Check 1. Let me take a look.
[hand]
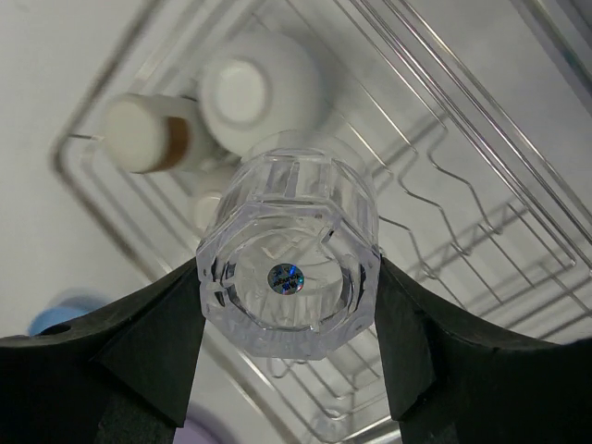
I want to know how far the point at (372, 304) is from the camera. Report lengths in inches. 5.1 inches.
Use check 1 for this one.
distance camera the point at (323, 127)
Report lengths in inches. 14.5 inches.
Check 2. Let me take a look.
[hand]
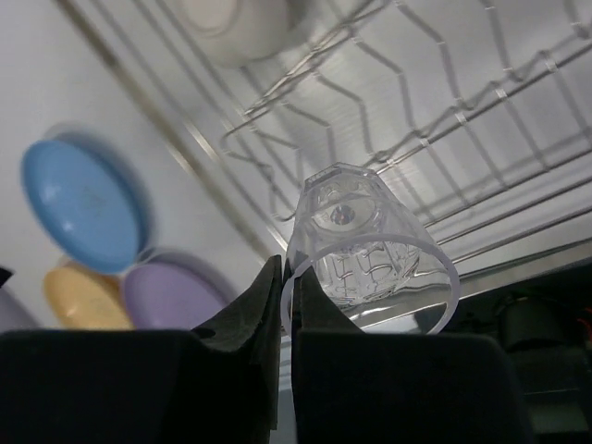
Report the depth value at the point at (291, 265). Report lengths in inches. 5.1 inches.
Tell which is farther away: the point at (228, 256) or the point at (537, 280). The point at (228, 256).
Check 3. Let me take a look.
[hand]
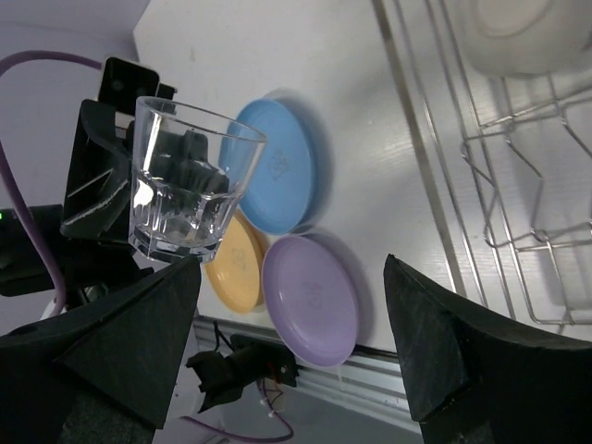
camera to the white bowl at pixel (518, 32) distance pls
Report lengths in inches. 9.4 inches.
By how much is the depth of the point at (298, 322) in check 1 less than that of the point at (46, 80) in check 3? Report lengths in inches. 25.2 inches.
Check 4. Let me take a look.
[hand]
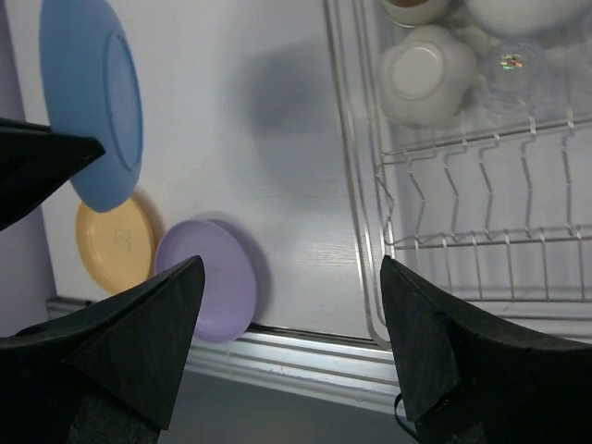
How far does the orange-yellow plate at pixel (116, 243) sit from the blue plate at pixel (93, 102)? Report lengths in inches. 18.7 inches.
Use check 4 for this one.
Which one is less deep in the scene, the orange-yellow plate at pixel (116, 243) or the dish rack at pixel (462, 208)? The dish rack.
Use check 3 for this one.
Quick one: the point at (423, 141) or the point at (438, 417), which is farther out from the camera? The point at (423, 141).
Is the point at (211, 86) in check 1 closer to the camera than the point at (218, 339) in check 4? Yes.
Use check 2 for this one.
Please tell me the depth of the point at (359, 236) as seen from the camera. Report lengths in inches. 5.1 inches.
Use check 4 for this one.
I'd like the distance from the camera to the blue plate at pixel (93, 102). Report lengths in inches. 10.0 inches.
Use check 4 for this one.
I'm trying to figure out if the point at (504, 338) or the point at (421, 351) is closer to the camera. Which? The point at (504, 338).
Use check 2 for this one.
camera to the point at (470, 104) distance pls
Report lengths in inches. 11.0 inches.
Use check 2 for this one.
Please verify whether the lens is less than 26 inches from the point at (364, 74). Yes.
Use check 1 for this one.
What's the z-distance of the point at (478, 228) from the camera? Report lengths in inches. 13.8 inches.
